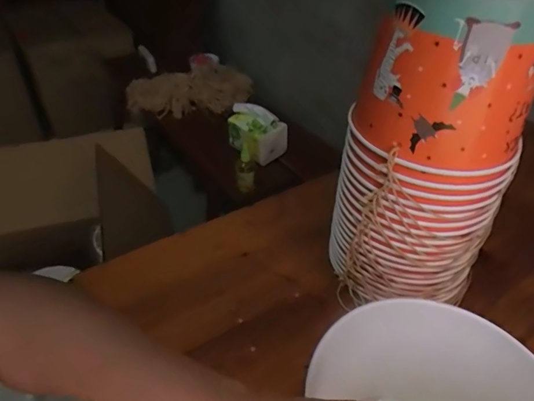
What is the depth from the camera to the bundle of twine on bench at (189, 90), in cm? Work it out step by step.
Edge pixels: (126, 98), (252, 83)
True span parallel to the image plane ≈ 38.8 cm
Span in pixels = √((252 - 126)² + (98 - 83)²) = 127 px
Focal length ≈ 420 px
Distance = focal length · true span / span in pixels = 420 · 38.8 / 127 = 128.3 cm
